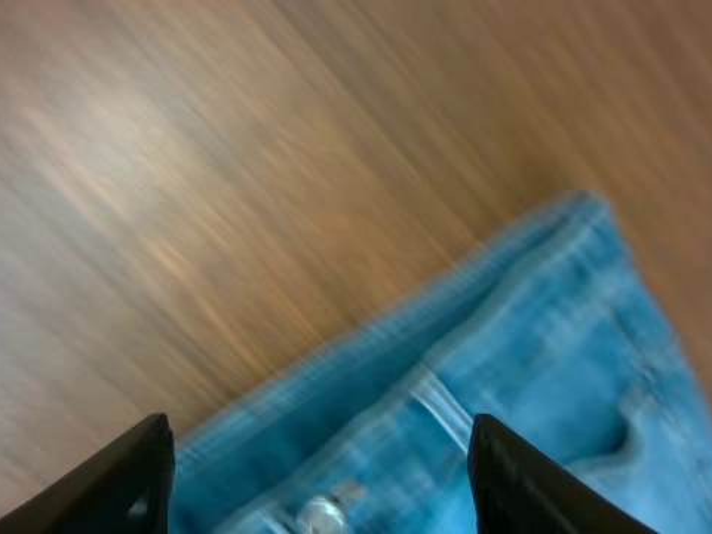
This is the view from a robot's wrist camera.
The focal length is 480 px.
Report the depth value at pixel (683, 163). about 263 mm
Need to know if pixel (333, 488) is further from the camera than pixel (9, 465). yes
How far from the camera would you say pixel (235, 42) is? about 192 mm
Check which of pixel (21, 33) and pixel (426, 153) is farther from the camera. pixel (426, 153)
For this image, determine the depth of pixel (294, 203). about 201 mm
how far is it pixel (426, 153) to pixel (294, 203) about 65 mm
